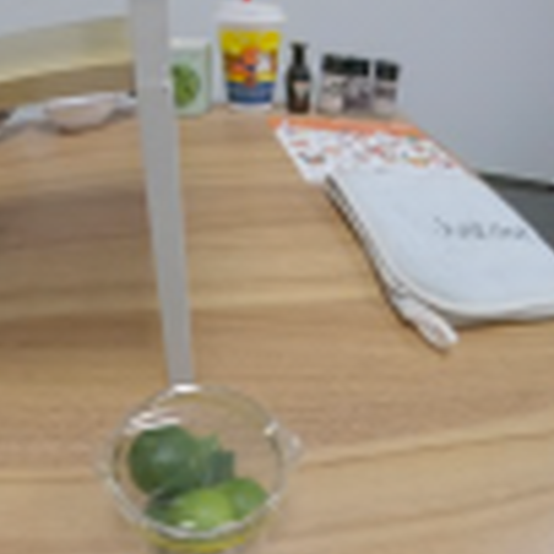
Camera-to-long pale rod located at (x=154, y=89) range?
137mm
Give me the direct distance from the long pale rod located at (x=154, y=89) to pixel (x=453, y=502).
206mm
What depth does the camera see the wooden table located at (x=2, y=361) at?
232mm
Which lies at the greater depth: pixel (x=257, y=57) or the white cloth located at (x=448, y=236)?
pixel (x=257, y=57)
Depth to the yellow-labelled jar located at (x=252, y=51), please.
534mm
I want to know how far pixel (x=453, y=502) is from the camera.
190mm
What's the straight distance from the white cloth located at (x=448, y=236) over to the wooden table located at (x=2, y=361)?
312mm
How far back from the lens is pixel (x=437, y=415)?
230mm
